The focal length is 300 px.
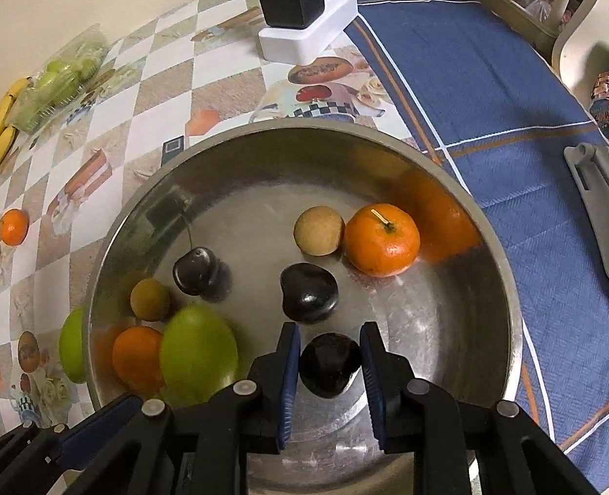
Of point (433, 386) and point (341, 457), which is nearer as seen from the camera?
point (433, 386)

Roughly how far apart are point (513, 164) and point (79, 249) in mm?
341

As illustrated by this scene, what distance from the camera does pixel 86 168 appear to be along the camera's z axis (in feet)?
0.75

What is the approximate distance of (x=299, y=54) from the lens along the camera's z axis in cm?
21.2

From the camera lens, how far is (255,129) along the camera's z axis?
16.2cm

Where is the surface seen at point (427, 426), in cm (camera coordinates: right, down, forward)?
(2.9, 4.4, 5.9)

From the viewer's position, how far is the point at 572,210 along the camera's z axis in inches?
5.85

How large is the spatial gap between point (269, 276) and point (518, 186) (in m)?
0.17

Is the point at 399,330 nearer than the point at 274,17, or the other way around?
the point at 399,330

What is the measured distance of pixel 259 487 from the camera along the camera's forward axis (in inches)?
4.96

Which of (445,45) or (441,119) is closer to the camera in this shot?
(441,119)

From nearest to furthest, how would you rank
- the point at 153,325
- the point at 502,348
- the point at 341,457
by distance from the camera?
1. the point at 502,348
2. the point at 341,457
3. the point at 153,325

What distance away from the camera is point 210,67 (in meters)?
0.24

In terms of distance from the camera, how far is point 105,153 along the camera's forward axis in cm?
22.9

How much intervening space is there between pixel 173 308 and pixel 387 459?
0.15 meters

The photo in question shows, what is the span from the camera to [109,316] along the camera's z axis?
0.15 meters

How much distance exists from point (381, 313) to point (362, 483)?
9.6 centimetres

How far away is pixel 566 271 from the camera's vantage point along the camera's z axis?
5.42 inches

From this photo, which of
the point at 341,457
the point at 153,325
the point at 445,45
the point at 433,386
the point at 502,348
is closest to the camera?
the point at 433,386

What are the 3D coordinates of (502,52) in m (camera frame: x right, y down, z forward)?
(0.194, -0.199, 0.204)

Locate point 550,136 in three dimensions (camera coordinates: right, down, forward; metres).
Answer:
(0.196, -0.092, 0.168)

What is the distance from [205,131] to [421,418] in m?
0.23

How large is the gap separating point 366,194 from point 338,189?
0.02 meters
